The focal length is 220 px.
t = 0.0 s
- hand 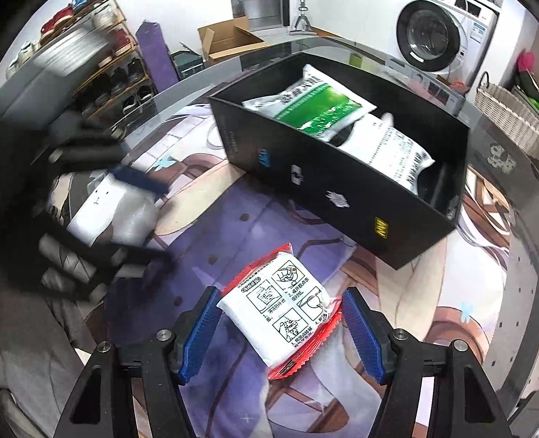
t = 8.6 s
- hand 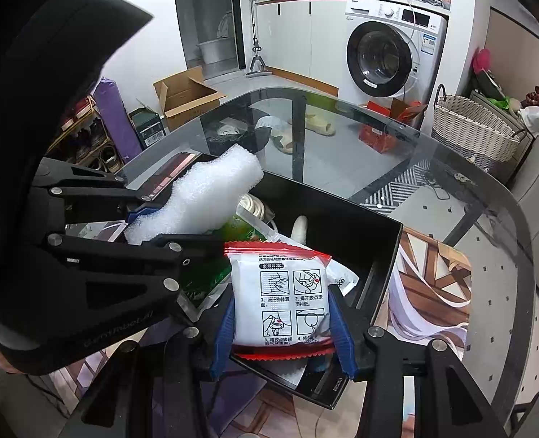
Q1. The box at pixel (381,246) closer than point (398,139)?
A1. Yep

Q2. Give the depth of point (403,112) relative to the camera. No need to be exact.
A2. 79 centimeters

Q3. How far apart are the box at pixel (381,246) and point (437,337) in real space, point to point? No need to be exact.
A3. 11 centimeters

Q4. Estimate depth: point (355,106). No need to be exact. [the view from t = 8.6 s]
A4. 41 centimeters

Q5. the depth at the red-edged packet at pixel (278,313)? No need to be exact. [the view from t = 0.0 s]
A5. 10 centimeters

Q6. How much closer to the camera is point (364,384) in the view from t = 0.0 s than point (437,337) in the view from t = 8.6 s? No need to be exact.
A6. 3 centimeters

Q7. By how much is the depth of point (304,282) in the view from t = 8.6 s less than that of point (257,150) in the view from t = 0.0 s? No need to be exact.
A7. 5 centimeters

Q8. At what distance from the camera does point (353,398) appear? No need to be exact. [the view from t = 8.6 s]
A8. 12 centimeters

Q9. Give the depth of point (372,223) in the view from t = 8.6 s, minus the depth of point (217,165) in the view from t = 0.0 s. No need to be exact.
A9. -7 centimeters

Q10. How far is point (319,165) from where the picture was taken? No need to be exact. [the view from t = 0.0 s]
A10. 12 centimeters

